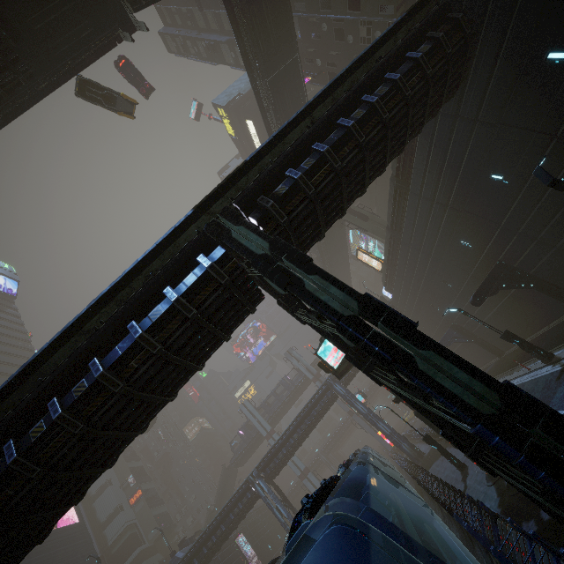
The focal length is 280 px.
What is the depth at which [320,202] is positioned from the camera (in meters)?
9.75

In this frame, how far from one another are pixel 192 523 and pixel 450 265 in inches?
3389

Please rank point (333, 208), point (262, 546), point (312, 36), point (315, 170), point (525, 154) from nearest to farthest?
point (315, 170), point (333, 208), point (525, 154), point (312, 36), point (262, 546)

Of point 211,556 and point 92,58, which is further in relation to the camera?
point 211,556

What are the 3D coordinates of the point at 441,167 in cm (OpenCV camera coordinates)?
(960, -685, 1692)

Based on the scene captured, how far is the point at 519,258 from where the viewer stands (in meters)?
18.1

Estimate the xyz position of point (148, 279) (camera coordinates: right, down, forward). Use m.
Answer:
(-3.97, -0.07, 8.38)

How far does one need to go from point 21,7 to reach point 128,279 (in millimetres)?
18272

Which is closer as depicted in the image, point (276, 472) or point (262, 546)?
point (276, 472)

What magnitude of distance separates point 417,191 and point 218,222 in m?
16.2

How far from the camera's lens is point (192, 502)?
72.9 m

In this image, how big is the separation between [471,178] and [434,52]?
791cm

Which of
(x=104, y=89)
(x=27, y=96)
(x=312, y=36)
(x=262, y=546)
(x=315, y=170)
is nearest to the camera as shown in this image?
(x=315, y=170)

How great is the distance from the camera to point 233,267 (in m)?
8.41

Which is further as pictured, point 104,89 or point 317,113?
point 104,89

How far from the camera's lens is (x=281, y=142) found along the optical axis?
951cm

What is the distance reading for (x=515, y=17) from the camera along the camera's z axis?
33.5ft

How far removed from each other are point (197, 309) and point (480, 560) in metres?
14.9

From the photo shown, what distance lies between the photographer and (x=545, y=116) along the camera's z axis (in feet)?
39.1

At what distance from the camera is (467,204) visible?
17.8 meters

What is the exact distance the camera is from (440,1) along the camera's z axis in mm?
11383

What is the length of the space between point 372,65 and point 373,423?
105 feet

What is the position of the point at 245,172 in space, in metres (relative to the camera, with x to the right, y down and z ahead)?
(-1.18, -3.54, 9.09)
